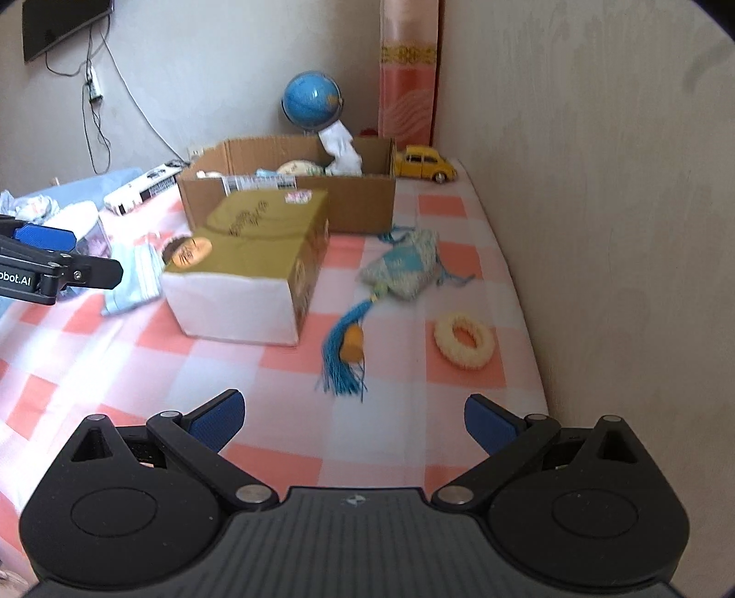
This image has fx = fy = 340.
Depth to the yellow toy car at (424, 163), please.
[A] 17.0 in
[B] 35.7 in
[A] 17.0 in

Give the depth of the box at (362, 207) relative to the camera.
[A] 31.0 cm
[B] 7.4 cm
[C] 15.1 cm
[A] 31.0 cm

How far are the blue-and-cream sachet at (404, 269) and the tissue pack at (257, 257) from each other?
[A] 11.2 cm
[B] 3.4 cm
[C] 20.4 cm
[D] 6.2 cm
[A] 11.2 cm

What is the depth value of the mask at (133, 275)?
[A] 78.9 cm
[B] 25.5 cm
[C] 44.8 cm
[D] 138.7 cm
[B] 25.5 cm

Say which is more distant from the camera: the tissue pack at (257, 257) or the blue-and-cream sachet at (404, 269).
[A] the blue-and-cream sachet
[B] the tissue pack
[A] the blue-and-cream sachet

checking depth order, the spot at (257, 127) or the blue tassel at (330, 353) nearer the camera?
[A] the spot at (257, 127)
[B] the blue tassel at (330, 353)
[B] the blue tassel at (330, 353)

